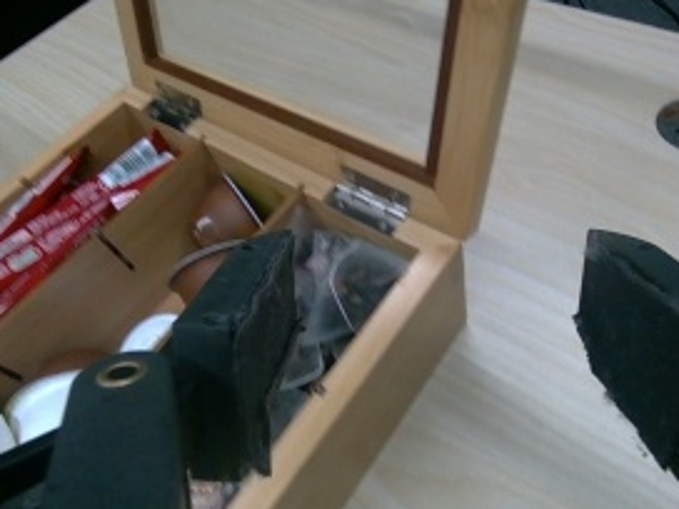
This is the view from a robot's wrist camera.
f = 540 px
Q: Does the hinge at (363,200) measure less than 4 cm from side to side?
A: Yes.
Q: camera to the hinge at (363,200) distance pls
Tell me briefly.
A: It's 24.2 cm away.
